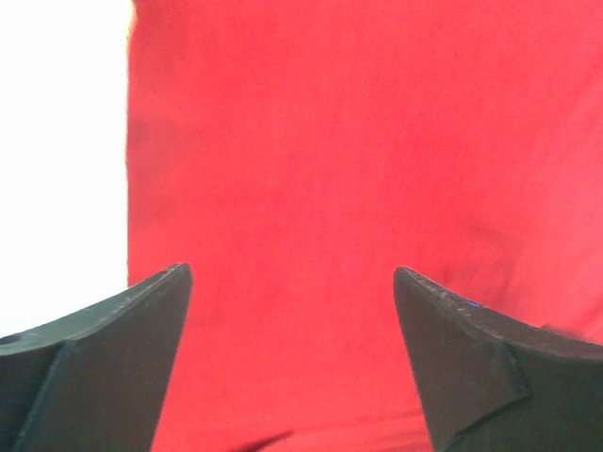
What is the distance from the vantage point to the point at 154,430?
11.4 centimetres

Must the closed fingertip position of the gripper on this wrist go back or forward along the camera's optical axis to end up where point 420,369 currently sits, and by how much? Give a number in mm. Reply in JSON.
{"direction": "back", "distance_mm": 32}

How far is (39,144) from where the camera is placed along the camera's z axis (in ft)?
0.68

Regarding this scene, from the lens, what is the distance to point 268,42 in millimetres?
218

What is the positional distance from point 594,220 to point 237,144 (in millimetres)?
317

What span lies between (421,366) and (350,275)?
160mm

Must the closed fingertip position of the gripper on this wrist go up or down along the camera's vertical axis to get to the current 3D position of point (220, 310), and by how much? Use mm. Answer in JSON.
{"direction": "down", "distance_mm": 38}

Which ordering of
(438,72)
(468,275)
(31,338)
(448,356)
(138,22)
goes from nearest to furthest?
(31,338), (448,356), (138,22), (438,72), (468,275)

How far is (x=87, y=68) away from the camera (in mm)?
202

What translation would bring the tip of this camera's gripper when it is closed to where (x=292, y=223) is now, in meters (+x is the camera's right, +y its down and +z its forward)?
(0.000, -0.022, 0.105)

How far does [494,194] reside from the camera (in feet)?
0.95

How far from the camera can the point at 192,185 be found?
0.23 metres

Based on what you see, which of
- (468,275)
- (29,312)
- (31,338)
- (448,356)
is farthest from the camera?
(468,275)

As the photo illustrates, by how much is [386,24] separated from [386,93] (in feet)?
0.14

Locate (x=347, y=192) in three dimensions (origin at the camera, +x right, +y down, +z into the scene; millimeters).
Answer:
(37, -26, 258)

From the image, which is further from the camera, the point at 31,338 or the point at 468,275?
the point at 468,275

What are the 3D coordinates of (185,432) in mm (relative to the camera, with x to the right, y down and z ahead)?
(-83, 154, 278)

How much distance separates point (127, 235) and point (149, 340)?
140mm

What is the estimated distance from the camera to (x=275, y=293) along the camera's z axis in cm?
26.6

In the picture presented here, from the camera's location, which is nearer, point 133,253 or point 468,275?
point 133,253

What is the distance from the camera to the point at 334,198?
0.26 metres

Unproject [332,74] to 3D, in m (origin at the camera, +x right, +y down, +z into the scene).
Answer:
(0.024, -0.098, 0.233)

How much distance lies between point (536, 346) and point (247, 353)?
22.9 centimetres

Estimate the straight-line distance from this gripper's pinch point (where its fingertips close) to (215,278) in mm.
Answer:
115

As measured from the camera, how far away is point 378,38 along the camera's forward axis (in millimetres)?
234

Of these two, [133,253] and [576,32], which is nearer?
[133,253]

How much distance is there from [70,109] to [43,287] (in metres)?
0.11
